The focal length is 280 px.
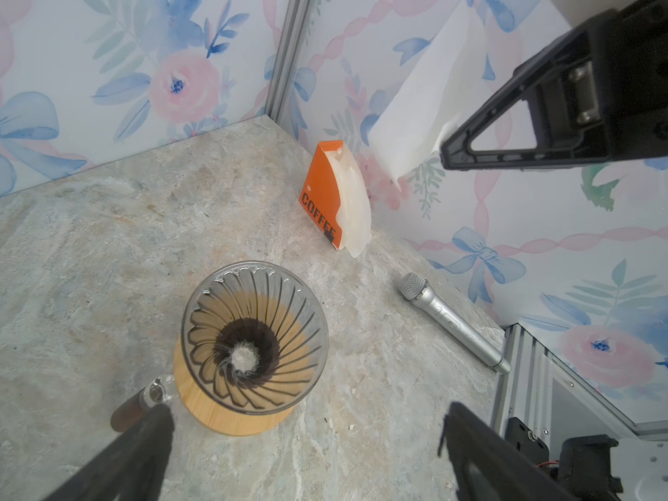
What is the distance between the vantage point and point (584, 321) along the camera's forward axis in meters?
0.571

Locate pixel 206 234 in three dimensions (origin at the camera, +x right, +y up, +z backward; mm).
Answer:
(-203, 23, -430)

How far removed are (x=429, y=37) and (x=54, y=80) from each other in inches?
21.66

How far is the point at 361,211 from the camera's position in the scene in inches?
19.11

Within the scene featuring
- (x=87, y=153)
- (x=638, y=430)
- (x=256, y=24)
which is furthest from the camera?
(x=638, y=430)

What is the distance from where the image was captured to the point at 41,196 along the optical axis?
1.144ft

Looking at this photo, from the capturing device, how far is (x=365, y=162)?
66.0 cm

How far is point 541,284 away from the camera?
578 millimetres

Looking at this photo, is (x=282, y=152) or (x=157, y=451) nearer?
(x=157, y=451)

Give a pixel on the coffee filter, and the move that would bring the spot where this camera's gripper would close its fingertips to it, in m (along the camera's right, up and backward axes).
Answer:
(418, 99), offset (0.060, 0.139, -0.085)

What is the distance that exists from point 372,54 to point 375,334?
484 mm

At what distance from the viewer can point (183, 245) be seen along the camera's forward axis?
0.402 meters

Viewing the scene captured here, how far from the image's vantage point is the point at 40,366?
262 mm

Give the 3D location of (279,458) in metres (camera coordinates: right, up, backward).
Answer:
(-0.063, -0.223, -0.314)

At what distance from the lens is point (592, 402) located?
23.65 inches

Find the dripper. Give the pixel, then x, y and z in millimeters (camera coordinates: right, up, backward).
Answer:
[255, 338], at (-76, -80, -264)

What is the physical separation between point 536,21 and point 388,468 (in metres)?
0.601

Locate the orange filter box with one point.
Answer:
(320, 195)

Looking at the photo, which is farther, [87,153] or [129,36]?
[87,153]

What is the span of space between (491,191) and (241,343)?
0.510m
